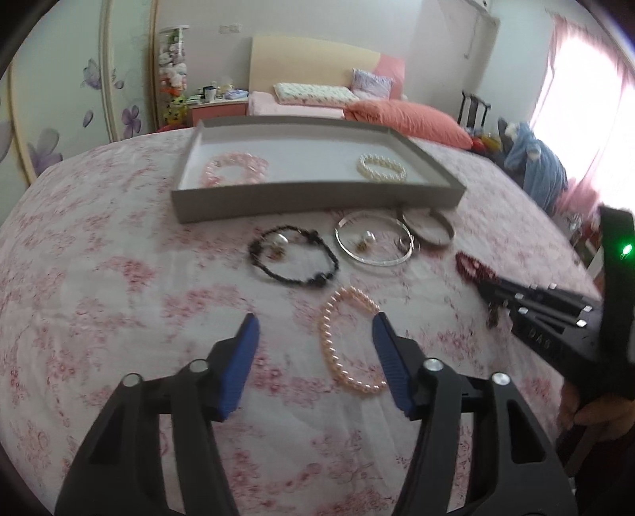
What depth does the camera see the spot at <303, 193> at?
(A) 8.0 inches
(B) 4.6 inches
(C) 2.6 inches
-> A
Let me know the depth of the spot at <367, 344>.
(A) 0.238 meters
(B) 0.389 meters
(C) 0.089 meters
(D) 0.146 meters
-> D
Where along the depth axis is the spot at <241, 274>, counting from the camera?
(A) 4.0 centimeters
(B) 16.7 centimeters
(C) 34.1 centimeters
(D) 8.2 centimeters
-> B
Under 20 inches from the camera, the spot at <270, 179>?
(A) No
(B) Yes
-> B
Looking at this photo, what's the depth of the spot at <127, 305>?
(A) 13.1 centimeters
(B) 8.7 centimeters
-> A
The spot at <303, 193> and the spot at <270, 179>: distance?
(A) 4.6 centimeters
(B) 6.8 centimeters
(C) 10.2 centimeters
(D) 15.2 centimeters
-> B
